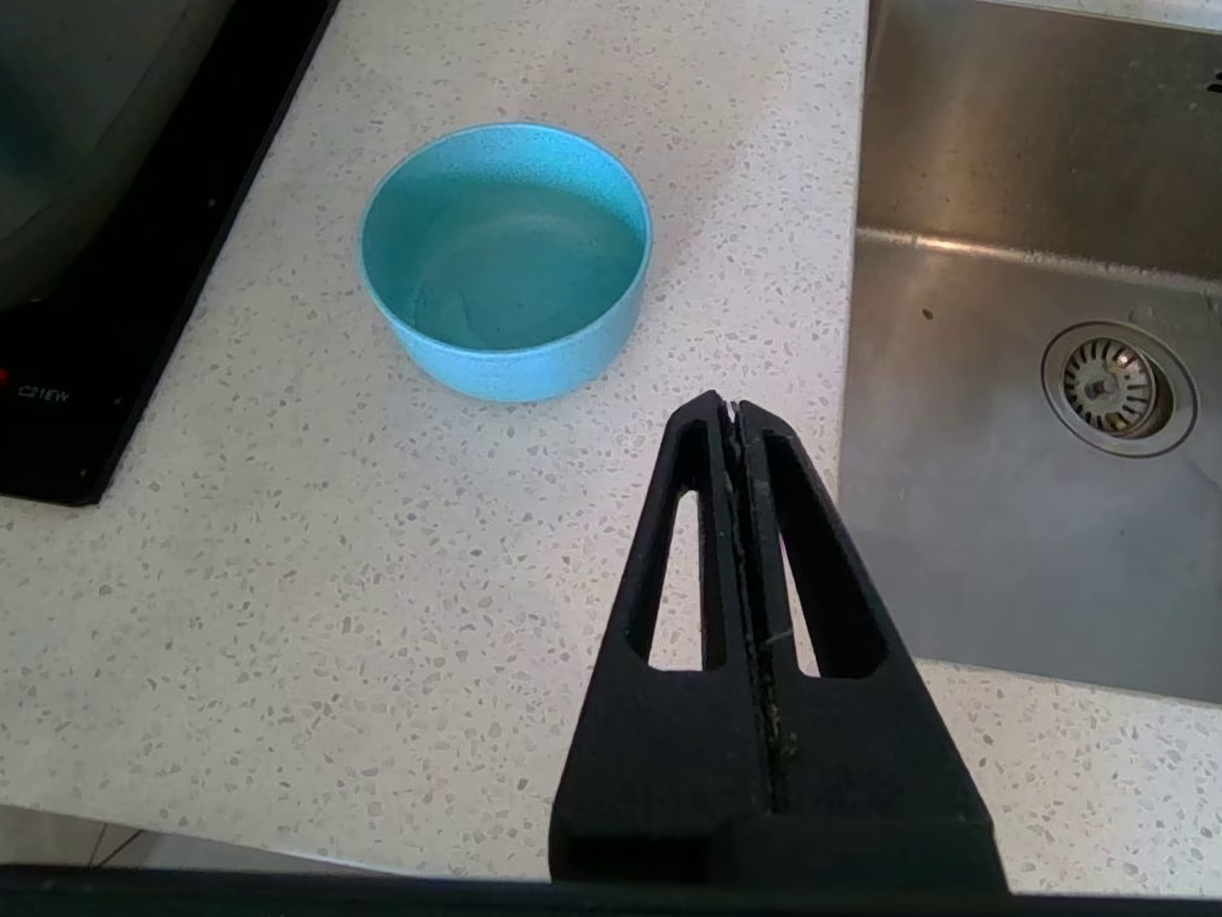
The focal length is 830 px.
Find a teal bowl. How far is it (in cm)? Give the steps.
Pixel: (504, 224)
Edge pixels: (475, 397), (527, 124)
Apparent size = √((527 - 475)² + (397 - 124)²) = 278 px
Real size ≈ 11.0 cm
Depth = focal length · real size / apparent size = 830 · 11.0 / 278 = 32.8 cm
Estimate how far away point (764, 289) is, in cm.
34.8
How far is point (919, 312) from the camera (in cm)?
49.9
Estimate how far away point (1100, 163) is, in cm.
46.1
